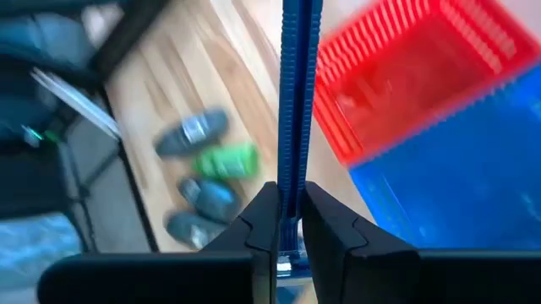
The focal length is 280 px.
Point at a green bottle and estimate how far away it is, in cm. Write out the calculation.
Pixel: (230, 161)
Opposite edges: (223, 146), (227, 177)
Span in pixels = √((227 - 223)² + (177 - 146)²) = 31 px
Physical span ≈ 4.0 cm
Depth = focal length × physical span / span in pixels = 280 × 4.0 / 31 = 36.1 cm
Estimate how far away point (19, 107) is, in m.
0.54
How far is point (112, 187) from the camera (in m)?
0.50
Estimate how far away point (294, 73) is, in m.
0.08
